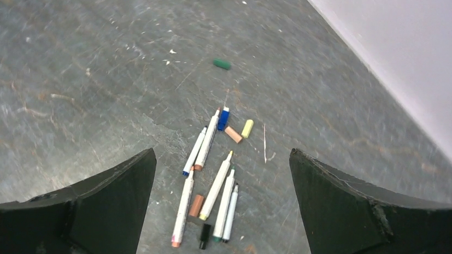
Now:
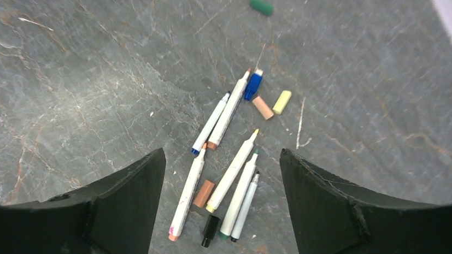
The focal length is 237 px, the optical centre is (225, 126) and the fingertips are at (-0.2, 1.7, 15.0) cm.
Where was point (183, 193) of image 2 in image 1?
[179, 208]
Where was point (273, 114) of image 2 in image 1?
[242, 138]
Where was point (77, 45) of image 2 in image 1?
[91, 107]
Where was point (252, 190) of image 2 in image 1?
[234, 199]
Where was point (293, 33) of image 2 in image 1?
[248, 79]
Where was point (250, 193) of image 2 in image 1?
[233, 201]
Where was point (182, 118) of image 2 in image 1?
[173, 150]
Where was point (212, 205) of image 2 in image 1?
[204, 214]
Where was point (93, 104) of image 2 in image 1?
[105, 148]
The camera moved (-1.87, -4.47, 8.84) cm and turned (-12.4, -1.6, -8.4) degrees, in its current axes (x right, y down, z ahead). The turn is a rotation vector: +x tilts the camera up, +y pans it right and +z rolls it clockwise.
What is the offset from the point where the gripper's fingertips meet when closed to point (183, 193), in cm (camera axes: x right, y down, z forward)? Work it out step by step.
Match in image 1: (179, 208)
Lens distortion: small
Corrected for the turn = (179, 208) rotated by (12.4, 1.6, 8.4) degrees = (181, 147)
Parallax in y = 147 − 193 = -46 px
Pixels from centre = 147 − 126 = 21 px
Depth = (focal length × move down − pixels from centre × move ahead) / parallax = (237 × (-4.47) − 21 × 8.84) / (-46) = (-1059.39 − 185.64) / (-46) = -1245.03 / (-46) = 27.1 cm
Right of the camera = (x − centre x) × depth / focal length = (183 − 225) × 27.1 / 237 = -4.8 cm
Down from the camera = (y − centre y) × depth / focal length = (193 − 126) × 27.1 / 237 = 7.7 cm
From the fingertips = (right, down, depth) − fingertips = (-4.8, 7.7, 27.1) − (-0.2, 1.7, 15.0) = (-4.6, 6.0, 12.1) cm
If I closed now, would that point be between the fingertips? no
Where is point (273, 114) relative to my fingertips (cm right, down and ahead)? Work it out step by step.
Match in image 1: (242, 138)
Lens distortion: small
Corrected for the turn = (242, 138) rotated by (12.4, 1.6, 8.4) degrees = (251, 89)
Parallax in y = 89 − 114 = -25 px
Pixels from centre = 89 − 126 = -37 px
Depth = (focal length × move down − pixels from centre × move ahead) / parallax = (237 × (-4.47) − (-37) × 8.84) / (-25) = (-1059.39 − (-327.08)) / (-25) = -732.31 / (-25) = 29.3 cm
Right of the camera = (x − centre x) × depth / focal length = (273 − 225) × 29.3 / 237 = 5.9 cm
Down from the camera = (y − centre y) × depth / focal length = (114 − 126) × 29.3 / 237 = -1.5 cm
From the fingertips = (right, down, depth) − fingertips = (5.9, -1.5, 29.3) − (-0.2, 1.7, 15.0) = (6.1, -3.2, 14.3) cm
If I closed now, would that point be between the fingertips? no
